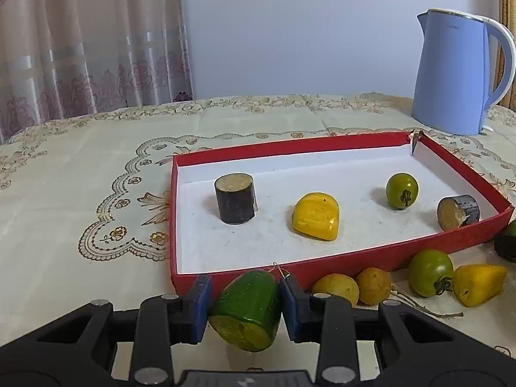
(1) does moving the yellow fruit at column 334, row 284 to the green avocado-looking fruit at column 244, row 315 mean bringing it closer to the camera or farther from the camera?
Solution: closer
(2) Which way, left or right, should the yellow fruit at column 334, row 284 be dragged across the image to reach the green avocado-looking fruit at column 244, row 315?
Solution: left
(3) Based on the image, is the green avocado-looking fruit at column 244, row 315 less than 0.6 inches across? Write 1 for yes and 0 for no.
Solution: 0
